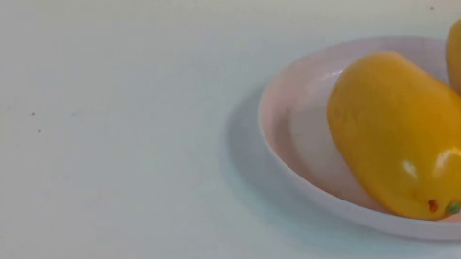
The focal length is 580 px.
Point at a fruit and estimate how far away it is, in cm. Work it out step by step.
Position in the image: (407, 136)
Opposite edges: (360, 182), (452, 90)
Size in the image = √((452 - 360)² + (182 - 90)²) = 130 px
Real size ≈ 6.2 cm
Distance = focal length × real size / size in the image = 580 × 6.2 / 130 = 27.7 cm
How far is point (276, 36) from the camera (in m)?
0.444
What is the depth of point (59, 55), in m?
0.429
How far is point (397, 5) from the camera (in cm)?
47.9
